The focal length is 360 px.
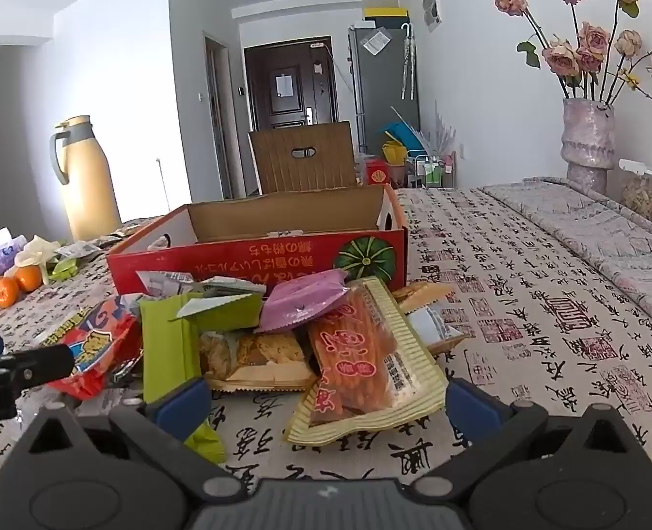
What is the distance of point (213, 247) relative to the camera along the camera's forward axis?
333mm

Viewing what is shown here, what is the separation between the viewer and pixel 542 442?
0.067m

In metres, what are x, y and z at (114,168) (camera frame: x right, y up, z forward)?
(-1.850, 0.883, 2.701)

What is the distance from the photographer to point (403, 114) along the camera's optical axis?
2.924 m

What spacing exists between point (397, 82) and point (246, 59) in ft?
8.229

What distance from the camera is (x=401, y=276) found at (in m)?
0.335

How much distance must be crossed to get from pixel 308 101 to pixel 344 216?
4.474 meters

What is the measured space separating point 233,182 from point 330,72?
1986 millimetres

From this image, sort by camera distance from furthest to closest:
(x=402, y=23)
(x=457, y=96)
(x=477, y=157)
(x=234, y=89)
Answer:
(x=234, y=89) → (x=402, y=23) → (x=457, y=96) → (x=477, y=157)

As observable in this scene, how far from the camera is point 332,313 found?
0.267m

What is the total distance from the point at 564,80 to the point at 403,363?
70.5 cm

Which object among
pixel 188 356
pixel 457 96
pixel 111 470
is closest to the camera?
pixel 111 470

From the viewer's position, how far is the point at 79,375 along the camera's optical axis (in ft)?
0.647

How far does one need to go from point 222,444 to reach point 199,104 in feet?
11.284

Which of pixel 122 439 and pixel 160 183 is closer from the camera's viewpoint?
pixel 122 439

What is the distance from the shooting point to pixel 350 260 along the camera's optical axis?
0.332m

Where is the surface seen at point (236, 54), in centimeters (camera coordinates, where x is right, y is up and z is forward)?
(-114.7, 274.4, 400.6)

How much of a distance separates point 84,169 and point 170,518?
2.840 ft

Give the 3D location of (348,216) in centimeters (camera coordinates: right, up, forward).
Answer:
(3.4, 7.4, 54.2)

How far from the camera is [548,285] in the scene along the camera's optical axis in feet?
1.083

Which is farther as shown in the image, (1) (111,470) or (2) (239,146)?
(2) (239,146)

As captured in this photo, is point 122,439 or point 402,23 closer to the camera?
point 122,439

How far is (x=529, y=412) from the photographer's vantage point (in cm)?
7.2
